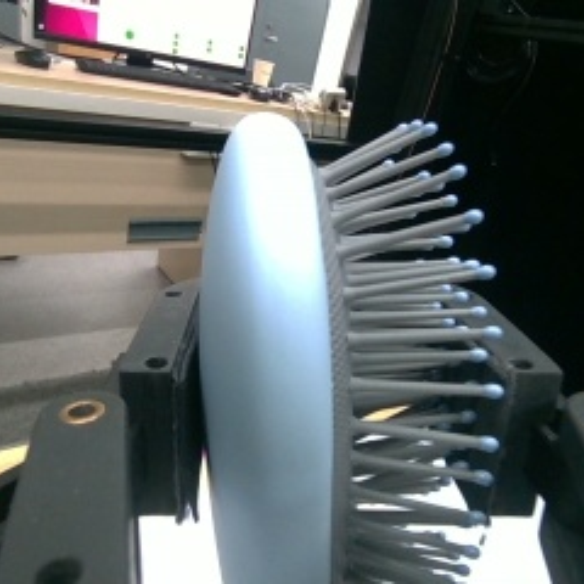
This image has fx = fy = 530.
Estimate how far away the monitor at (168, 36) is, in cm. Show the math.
Real span ~ 61.0 cm
Endpoints: (32, 36), (249, 36)
Apparent span = 249 - 32 = 217 px
Distance = focal length * real span / apparent span = 530 * 61.0 / 217 = 149.0 cm
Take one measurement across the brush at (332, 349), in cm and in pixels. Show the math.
Real span ~ 4.4 cm
Endpoints: (200, 349), (483, 349)
Apparent span = 483 - 200 = 283 px
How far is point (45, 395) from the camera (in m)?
1.319
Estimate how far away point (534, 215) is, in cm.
126.1
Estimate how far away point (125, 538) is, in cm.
5.1
